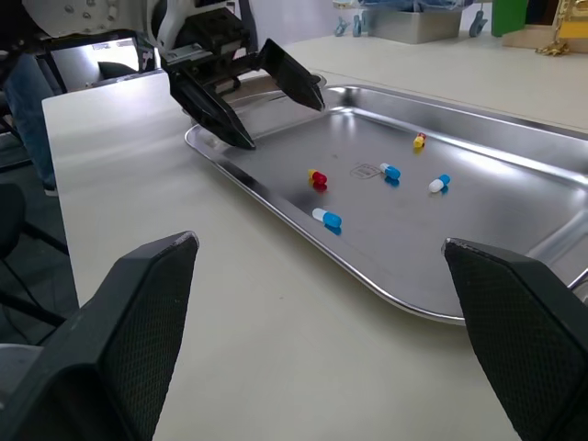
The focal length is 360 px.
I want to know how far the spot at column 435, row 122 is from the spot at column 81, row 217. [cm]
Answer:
30 cm.
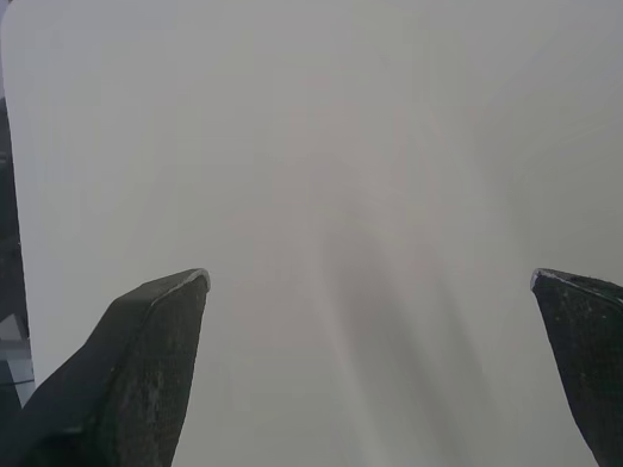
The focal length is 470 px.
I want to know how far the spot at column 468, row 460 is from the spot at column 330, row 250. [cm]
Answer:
8 cm.
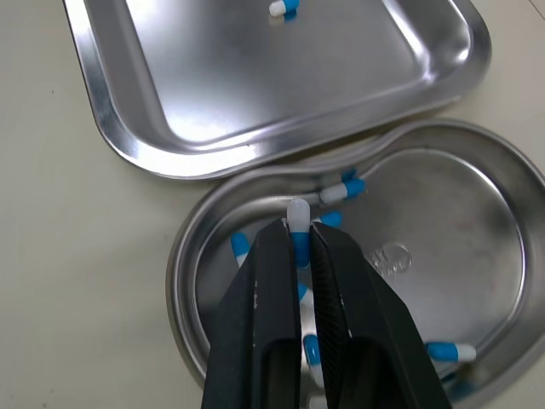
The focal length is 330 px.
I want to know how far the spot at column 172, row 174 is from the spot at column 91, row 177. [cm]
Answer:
5 cm.
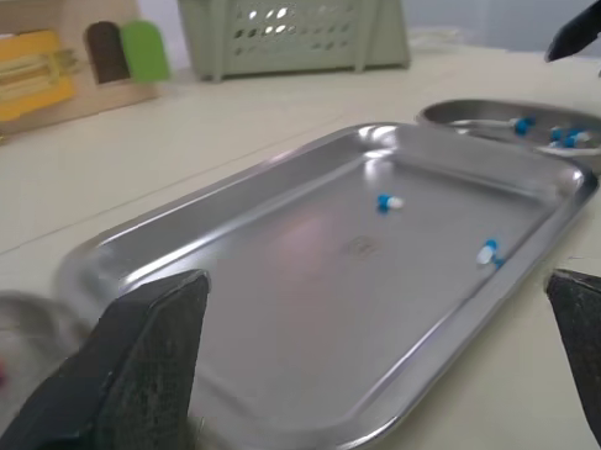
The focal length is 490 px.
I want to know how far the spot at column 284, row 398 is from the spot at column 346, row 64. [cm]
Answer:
57 cm.
